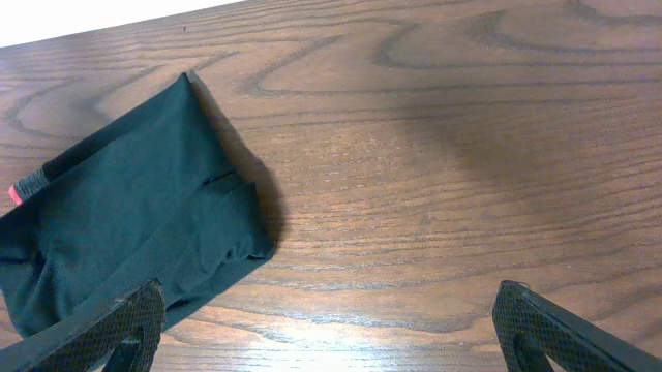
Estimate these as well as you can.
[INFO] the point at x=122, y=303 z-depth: 7.7cm
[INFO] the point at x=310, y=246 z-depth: 29.5cm
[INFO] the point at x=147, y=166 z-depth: 33.5cm
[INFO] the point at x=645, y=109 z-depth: 26.1cm
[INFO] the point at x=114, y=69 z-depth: 38.4cm
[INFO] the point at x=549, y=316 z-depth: 7.3cm
